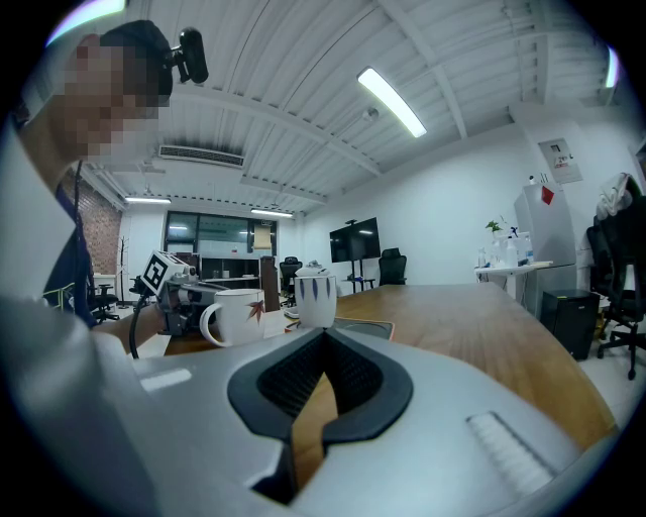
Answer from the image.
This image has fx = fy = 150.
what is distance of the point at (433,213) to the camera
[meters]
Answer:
2.16 m
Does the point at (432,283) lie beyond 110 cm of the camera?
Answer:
yes
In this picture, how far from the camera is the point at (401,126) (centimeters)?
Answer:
185 cm
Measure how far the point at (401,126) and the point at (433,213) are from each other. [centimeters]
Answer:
151 cm
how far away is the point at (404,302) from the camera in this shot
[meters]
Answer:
0.46 m
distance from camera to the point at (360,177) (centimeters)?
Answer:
337 cm
